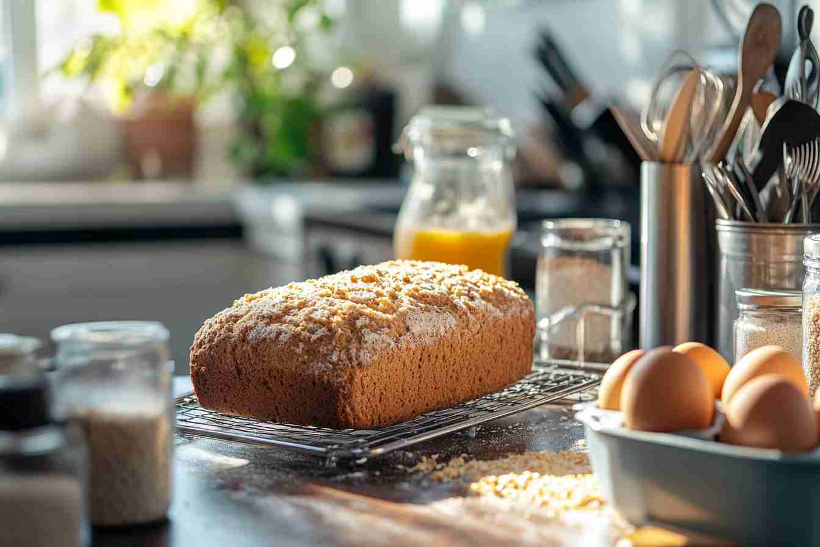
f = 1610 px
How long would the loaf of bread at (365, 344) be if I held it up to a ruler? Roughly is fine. ~24 centimetres
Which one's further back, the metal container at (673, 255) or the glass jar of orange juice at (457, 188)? The glass jar of orange juice
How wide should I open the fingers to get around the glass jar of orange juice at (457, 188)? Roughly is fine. ~9 centimetres
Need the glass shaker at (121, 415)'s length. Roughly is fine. ~11 centimetres
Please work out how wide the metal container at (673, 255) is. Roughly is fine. ~5 centimetres
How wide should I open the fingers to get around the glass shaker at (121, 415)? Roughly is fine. ~6 centimetres
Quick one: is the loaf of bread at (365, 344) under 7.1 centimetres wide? No
